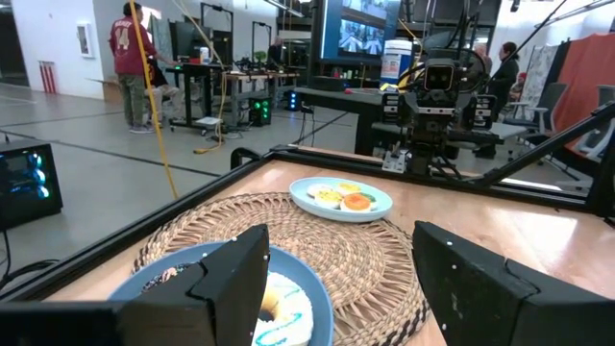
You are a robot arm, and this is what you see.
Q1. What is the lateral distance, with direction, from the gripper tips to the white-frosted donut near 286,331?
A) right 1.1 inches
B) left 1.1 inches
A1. B) left 1.1 inches

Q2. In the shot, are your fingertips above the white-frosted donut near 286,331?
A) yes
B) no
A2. A) yes

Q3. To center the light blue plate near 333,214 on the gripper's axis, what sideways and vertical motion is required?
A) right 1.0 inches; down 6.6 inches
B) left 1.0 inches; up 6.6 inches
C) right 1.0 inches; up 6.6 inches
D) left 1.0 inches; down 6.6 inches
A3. A) right 1.0 inches; down 6.6 inches

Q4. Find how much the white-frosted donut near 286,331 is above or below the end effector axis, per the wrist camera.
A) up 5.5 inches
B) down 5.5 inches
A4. B) down 5.5 inches

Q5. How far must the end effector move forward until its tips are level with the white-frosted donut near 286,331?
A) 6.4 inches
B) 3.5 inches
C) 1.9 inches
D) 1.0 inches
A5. B) 3.5 inches

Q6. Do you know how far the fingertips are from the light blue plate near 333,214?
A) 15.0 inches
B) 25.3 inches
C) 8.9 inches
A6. A) 15.0 inches

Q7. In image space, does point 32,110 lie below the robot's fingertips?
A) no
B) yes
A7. A) no

